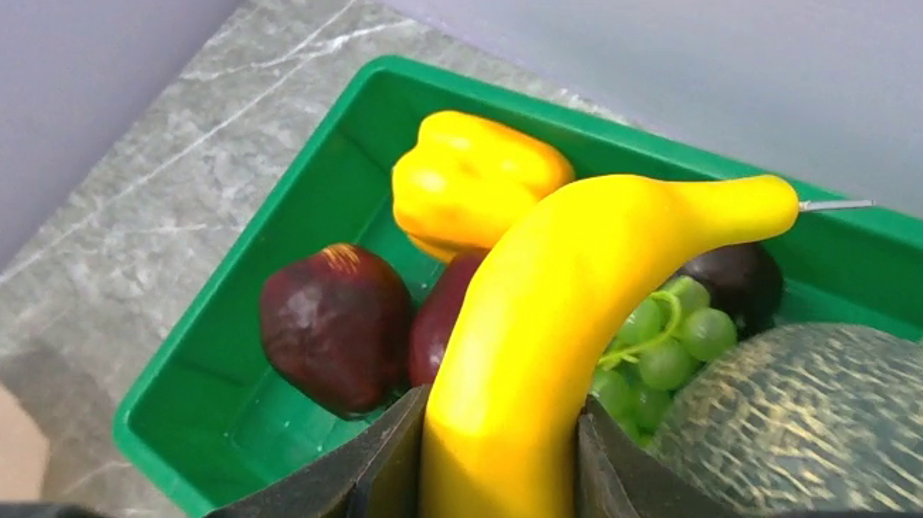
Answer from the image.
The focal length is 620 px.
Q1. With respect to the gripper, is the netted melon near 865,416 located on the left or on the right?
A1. Right

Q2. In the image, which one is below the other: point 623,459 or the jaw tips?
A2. Point 623,459

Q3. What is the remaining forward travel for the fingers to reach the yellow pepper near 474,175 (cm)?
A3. 15.1 centimetres

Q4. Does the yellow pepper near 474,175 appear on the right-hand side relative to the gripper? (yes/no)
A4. No

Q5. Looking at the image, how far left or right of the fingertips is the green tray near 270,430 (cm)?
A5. Left by 13.9 centimetres

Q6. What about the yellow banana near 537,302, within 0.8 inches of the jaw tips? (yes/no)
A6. No

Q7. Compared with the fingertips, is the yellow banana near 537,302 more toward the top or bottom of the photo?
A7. Top

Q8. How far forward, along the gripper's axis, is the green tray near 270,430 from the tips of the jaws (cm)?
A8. 9.7 centimetres

